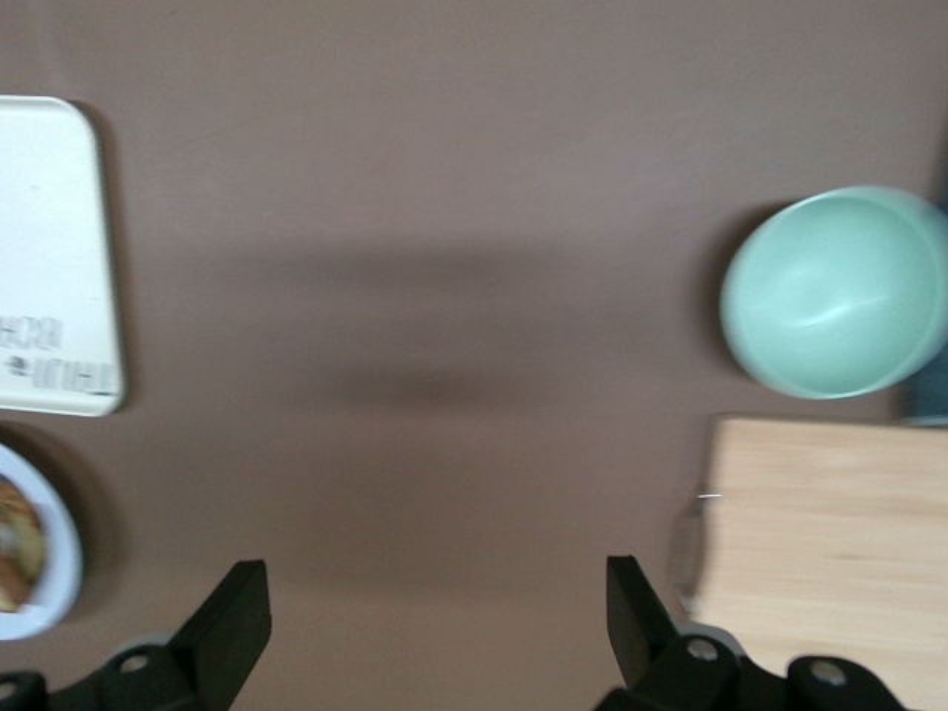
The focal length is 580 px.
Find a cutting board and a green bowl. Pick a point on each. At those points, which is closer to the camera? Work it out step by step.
Cutting board: at (827, 562), depth: about 44.5 cm
Green bowl: at (834, 295), depth: about 39.8 cm
Comparison: 39.8 < 44.5
Closer to the camera: green bowl
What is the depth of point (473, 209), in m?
0.43
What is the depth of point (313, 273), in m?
0.46
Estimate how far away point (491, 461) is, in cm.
47.6
